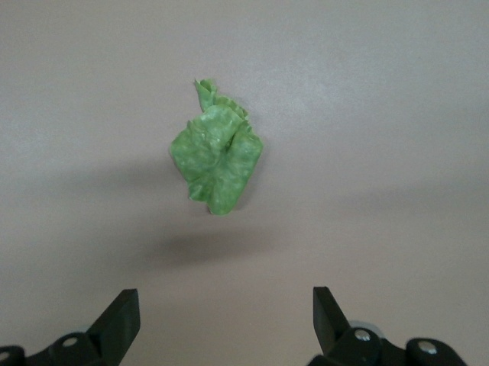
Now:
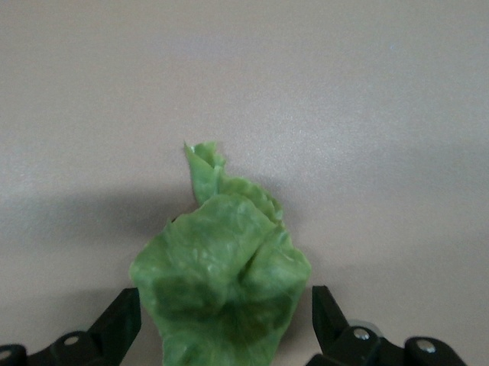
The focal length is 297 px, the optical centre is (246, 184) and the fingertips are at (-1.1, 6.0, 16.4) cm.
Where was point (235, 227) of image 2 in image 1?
[223, 121]
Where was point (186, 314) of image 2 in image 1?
[200, 169]
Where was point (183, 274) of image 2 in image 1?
[198, 148]
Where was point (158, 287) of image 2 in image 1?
[185, 155]
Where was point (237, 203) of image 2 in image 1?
[223, 109]
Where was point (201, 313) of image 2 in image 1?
[207, 167]
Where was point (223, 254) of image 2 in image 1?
[217, 135]
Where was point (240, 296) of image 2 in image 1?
[226, 157]
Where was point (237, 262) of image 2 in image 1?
[224, 139]
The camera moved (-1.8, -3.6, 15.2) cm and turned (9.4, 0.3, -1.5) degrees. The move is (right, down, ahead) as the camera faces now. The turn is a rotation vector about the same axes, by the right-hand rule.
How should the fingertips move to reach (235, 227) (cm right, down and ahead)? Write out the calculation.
Same point in image 1: (223, 121)
Lens distortion: small
With the camera's turn undone = (223, 121) rotated by (-9.4, -0.3, 1.5) degrees = (223, 170)
Shift in y = 170 − 227 = -57 px
Pixels from centre = 170 − 184 = -14 px
Depth = (focal length × move down − pixels from centre × move ahead) / shift = (297 × (-3.6) − (-14) × 15.2) / (-57) = (-1069.2 − (-212.8)) / (-57) = -856.4 / (-57) = 15.0 cm
Right of the camera = (x − centre x) × depth / focal length = (235 − 246) × 15.0 / 297 = -0.6 cm
Down from the camera = (y − centre y) × depth / focal length = (227 − 184) × 15.0 / 297 = 2.2 cm
Offset = (right, down, depth) − fingertips = (-0.6, 2.2, 15.0) − (-1.1, 6.0, 16.4) = (0.5, -3.8, -1.4) cm
If I closed now, would that point be between the fingertips? no
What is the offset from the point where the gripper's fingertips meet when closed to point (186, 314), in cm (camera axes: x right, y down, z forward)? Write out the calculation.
Same point in image 1: (200, 169)
Lens distortion: small
With the camera's turn undone = (200, 169) rotated by (-9.4, -0.3, 1.5) degrees = (198, 217)
Shift in y = 217 − 314 = -97 px
Pixels from centre = 217 − 184 = 33 px
Depth = (focal length × move down − pixels from centre × move ahead) / shift = (297 × (-3.6) − 33 × 15.2) / (-97) = (-1069.2 − 501.6) / (-97) = -1570.8 / (-97) = 16.2 cm
Right of the camera = (x − centre x) × depth / focal length = (186 − 246) × 16.2 / 297 = -3.3 cm
Down from the camera = (y − centre y) × depth / focal length = (314 − 184) × 16.2 / 297 = 7.1 cm
Offset = (right, down, depth) − fingertips = (-3.3, 7.1, 16.2) − (-1.1, 6.0, 16.4) = (-2.2, 1.1, -0.2) cm
If I closed now, would that point be between the fingertips? maybe
